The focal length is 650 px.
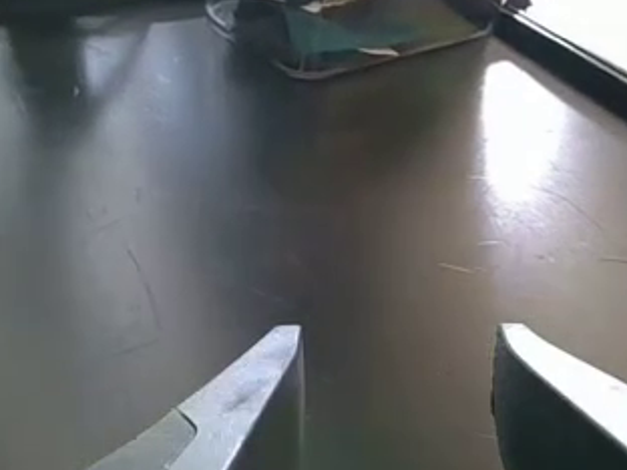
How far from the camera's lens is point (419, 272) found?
0.333m

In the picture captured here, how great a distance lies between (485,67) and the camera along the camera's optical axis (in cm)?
54.0

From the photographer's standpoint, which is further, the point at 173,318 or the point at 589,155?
the point at 589,155

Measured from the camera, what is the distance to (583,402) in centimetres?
7.4

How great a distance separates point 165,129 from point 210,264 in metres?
0.125

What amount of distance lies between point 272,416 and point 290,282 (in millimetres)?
239

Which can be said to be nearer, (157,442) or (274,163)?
(157,442)

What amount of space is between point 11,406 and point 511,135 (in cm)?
35.2

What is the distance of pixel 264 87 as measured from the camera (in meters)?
0.467

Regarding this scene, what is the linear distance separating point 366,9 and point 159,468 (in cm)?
47.1

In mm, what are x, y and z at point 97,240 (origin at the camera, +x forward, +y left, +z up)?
(327, 105, -2)

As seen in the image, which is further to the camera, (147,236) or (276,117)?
(276,117)

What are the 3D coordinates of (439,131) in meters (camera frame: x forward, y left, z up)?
(0.447, -0.086, 0.071)

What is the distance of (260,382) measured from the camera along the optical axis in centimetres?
8.2

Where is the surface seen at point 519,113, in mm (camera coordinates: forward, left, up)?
(482, -153, 90)

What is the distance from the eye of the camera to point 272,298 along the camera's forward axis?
1.011 ft

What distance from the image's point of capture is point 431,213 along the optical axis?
37.3 centimetres

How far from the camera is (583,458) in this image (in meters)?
0.072

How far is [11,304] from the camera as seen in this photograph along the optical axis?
289 millimetres

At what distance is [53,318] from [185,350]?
59 millimetres

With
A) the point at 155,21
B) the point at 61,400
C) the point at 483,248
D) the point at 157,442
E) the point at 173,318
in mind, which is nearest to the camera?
the point at 157,442

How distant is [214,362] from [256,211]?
105 millimetres

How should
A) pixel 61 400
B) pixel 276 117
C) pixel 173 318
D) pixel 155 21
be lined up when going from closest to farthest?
pixel 61 400
pixel 173 318
pixel 276 117
pixel 155 21
